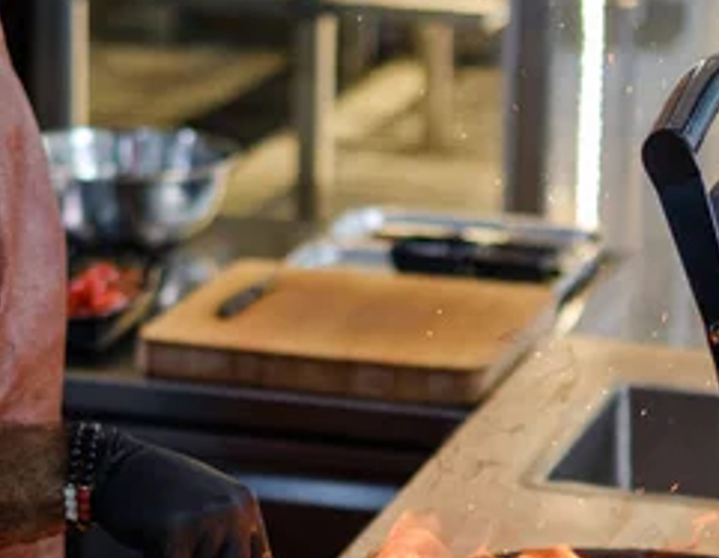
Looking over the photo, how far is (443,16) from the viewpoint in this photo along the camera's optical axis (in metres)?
4.85

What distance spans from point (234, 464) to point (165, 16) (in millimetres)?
2344

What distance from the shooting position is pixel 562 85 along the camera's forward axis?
4345 mm

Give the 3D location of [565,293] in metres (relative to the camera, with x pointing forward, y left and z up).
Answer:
(3.15, -0.26, -0.02)

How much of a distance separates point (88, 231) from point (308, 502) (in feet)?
2.18

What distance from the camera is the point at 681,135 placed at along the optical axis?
1.50 metres

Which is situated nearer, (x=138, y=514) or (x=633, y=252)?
(x=138, y=514)

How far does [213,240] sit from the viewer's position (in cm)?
375

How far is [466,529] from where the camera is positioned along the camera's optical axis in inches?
88.1

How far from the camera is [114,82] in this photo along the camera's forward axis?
16.6ft

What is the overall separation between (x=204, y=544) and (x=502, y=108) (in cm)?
294

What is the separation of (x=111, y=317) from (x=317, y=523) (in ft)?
1.23

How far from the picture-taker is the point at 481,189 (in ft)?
18.3

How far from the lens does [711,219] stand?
1.47 metres

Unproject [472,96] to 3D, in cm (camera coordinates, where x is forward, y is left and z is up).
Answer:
(523, -24, 38)

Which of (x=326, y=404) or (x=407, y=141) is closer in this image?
(x=326, y=404)

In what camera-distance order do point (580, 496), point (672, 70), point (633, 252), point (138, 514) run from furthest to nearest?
point (672, 70), point (633, 252), point (580, 496), point (138, 514)

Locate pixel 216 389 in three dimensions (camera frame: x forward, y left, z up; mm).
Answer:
(2857, 162, -125)

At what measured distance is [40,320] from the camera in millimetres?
2093

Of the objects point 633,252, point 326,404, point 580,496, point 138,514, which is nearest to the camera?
point 138,514

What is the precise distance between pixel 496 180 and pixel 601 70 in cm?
101

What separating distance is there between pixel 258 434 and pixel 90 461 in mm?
1183
